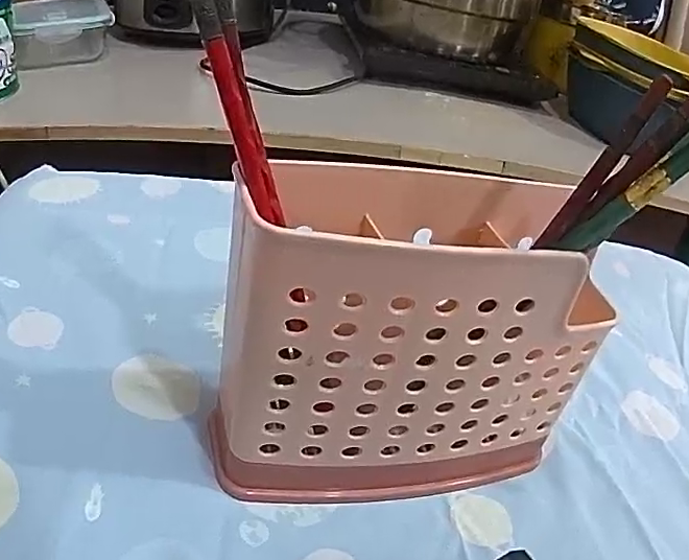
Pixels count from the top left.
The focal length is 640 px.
> camera distance: pixel x=619, y=559 less than the pink perforated utensil holder at x=400, y=364?
No.
> So how far away from us is pixel x=374, y=316 in this picture?
9.6 inches.
> For pixel x=256, y=176 and pixel x=506, y=507, whose distance to the camera is larger?
Pixel x=506, y=507.
> How far off is pixel x=242, y=105 from whoever took this picture?
8.9 inches.
> Q: distance between pixel x=619, y=559 and the pink perforated utensil holder at x=400, y=364?
6.9 inches.
> Need the closer of pixel x=340, y=107 and pixel x=628, y=156 to the camera.
Pixel x=628, y=156.
